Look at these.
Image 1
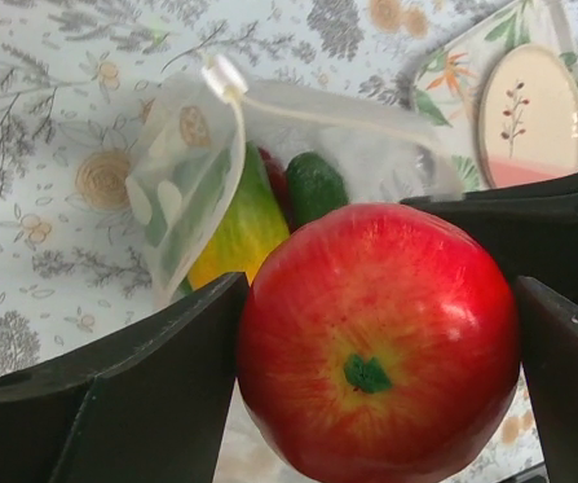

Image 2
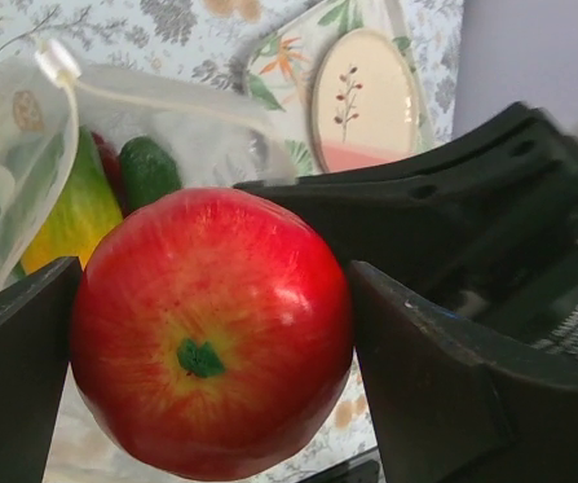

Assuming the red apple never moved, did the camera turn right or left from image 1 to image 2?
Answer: right
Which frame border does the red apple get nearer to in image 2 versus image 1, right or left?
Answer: left
